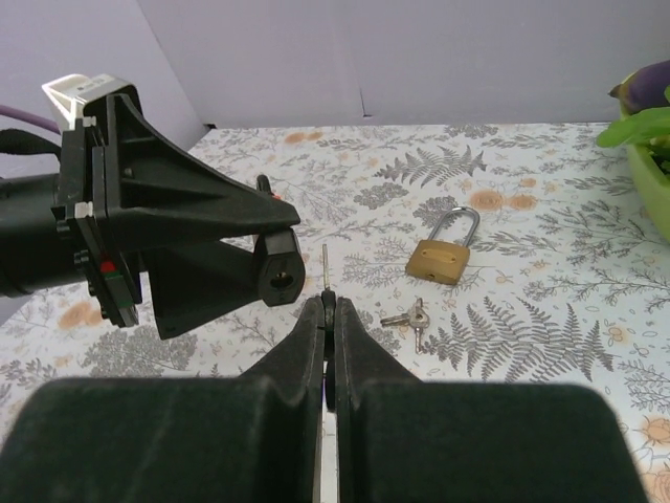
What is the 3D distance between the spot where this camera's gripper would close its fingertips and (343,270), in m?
0.33

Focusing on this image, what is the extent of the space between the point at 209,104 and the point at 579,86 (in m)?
0.68

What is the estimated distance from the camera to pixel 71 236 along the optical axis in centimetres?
16.5

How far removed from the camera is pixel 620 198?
1.470 feet

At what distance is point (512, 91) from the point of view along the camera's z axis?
59.3 centimetres

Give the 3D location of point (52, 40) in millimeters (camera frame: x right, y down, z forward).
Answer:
(-445, -340, 641)

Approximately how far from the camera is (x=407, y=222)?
511 millimetres

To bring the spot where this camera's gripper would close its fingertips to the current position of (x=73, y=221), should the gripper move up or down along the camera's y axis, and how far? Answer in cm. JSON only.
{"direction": "up", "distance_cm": 3.3}

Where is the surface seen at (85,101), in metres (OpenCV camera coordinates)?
(-0.138, -0.086, 0.225)

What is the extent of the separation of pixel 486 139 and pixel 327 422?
575mm

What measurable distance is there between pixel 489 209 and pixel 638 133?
174 mm

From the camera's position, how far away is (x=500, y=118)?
2.063ft

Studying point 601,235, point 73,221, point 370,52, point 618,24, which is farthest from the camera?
point 370,52

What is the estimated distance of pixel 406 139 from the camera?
2.119ft

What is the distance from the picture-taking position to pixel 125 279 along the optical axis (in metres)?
0.18

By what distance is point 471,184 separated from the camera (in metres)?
0.53

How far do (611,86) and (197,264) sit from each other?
0.58 m

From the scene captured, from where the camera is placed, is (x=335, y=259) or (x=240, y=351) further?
(x=335, y=259)

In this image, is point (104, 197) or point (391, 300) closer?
point (104, 197)

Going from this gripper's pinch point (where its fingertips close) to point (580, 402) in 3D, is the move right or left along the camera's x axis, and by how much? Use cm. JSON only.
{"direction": "right", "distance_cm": 2.2}

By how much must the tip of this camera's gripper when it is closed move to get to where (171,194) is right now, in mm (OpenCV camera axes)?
(-73, -47, 36)

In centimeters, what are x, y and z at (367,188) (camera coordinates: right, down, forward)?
(4.6, -9.6, 58.4)

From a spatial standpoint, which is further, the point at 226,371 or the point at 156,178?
the point at 226,371

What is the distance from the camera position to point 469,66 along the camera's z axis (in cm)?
59.3

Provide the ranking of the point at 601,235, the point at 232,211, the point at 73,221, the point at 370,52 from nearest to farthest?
the point at 73,221 → the point at 232,211 → the point at 601,235 → the point at 370,52

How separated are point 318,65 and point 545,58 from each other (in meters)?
0.35

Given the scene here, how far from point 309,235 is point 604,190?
0.35m
